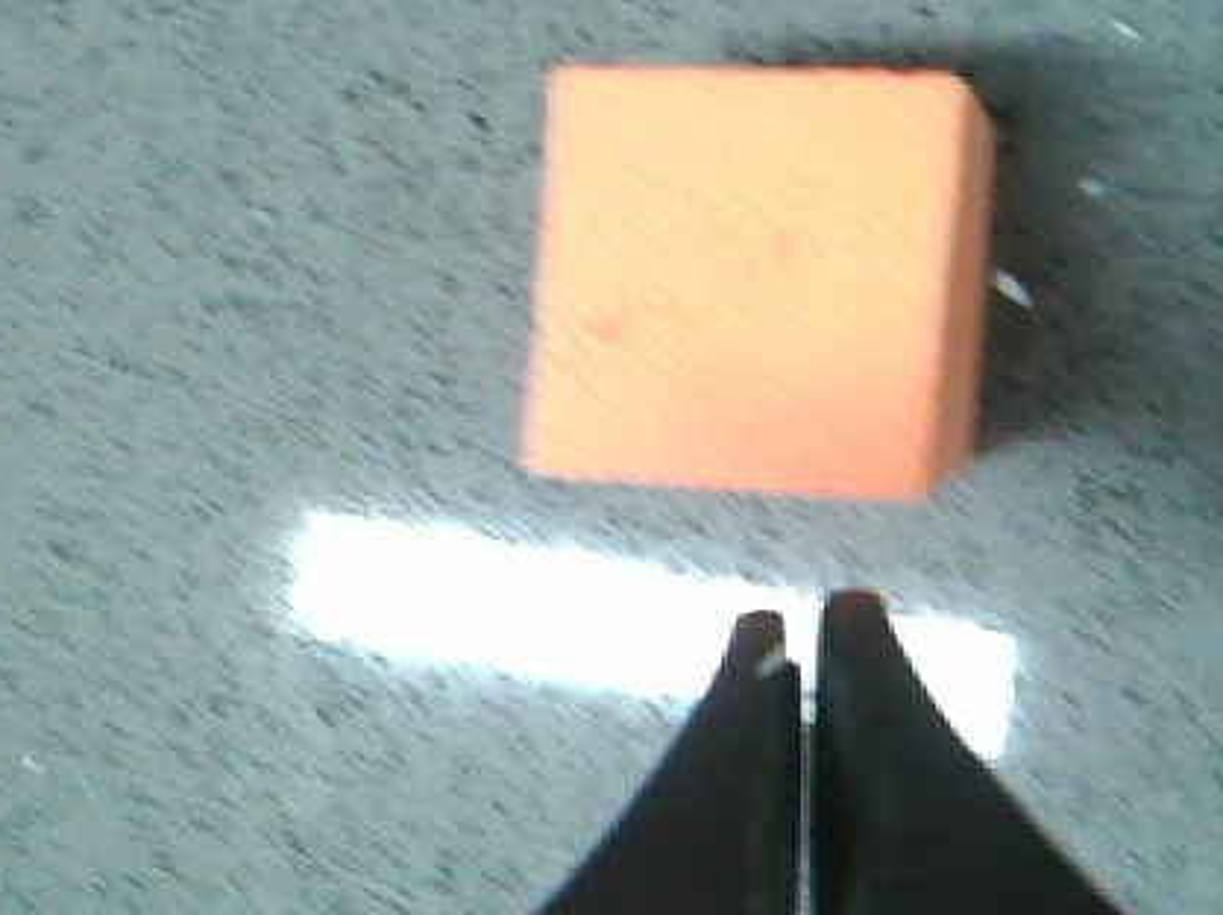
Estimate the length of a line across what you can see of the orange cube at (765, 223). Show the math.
Real span ≈ 5.9 cm
Endpoints: (749, 492), (775, 68)
Span in the image = √((775 - 749)² + (492 - 68)²) = 425 px
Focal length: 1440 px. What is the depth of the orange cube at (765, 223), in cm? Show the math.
Distance = focal length × real span / span in the image = 1440 × 5.9 / 425 = 20.0 cm
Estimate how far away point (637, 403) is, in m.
0.203
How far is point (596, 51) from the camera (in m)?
0.272
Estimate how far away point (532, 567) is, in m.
0.272
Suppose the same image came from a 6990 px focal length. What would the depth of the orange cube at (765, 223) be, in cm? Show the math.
Distance = focal length × real span / span in the image = 6990 × 5.9 / 425 = 97.0 cm
